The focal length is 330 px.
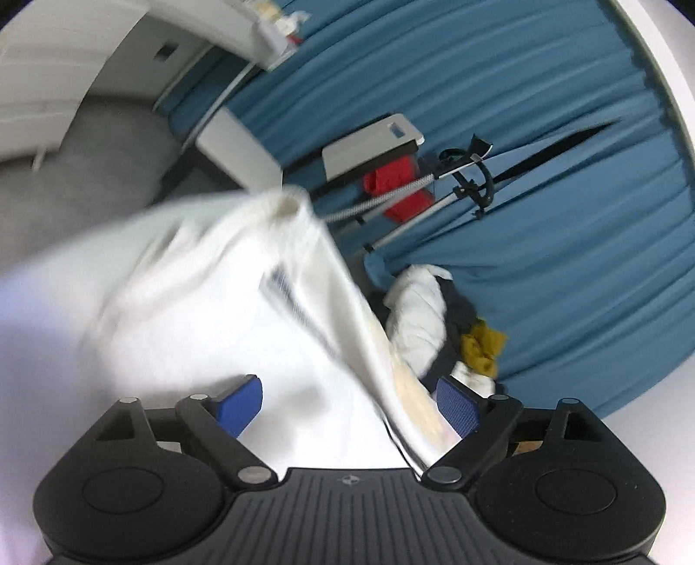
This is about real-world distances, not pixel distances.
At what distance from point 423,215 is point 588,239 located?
98.1 cm

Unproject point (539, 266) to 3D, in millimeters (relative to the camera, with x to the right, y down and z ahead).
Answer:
(1001, -194, 1521)

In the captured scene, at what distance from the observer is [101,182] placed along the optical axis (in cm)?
98.2

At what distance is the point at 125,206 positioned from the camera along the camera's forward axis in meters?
1.061

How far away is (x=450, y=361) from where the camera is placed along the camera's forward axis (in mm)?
1265

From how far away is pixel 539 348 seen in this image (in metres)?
1.736

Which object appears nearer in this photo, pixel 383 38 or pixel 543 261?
pixel 383 38

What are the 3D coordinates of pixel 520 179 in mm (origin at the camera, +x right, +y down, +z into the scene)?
(831, -595, 1359)

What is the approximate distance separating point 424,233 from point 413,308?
509mm

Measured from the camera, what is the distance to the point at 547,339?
1.701 metres

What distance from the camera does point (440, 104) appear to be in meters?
1.299

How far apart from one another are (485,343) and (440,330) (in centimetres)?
26.2

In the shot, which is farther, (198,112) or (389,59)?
(198,112)

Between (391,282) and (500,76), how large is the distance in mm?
1167

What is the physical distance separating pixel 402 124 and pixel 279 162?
71.7cm

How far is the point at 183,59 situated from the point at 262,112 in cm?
59.0

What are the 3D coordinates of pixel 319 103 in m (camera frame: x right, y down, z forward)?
(-0.143, -0.984, 1.411)

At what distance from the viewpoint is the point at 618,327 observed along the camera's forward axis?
1.566 meters

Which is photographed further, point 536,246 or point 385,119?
point 536,246

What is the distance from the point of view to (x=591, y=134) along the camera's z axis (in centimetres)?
117.8

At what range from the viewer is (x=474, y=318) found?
1479 millimetres
